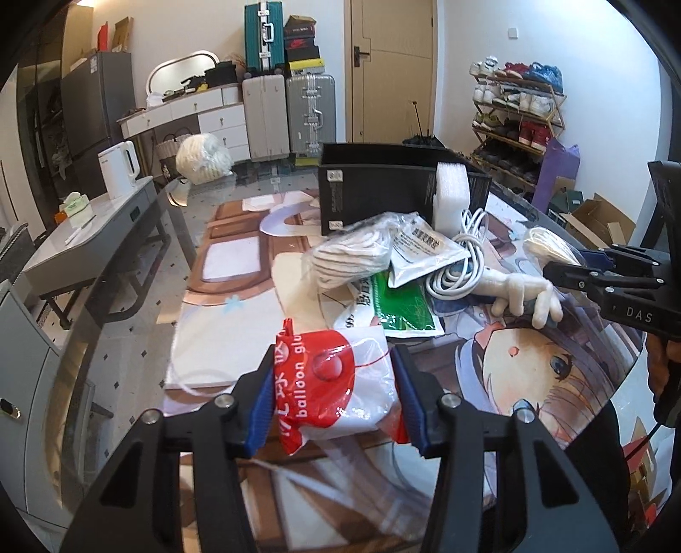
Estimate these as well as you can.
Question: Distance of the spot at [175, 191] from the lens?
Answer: Approximately 17.1 inches.

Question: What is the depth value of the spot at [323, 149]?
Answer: Approximately 11.1 inches.

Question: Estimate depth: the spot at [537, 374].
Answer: Approximately 5.3 inches.

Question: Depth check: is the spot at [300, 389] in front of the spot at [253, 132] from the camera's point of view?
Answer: Yes.

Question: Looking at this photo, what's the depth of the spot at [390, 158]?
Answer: Approximately 12.0 inches.

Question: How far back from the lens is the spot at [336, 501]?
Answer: Approximately 3.6 inches.

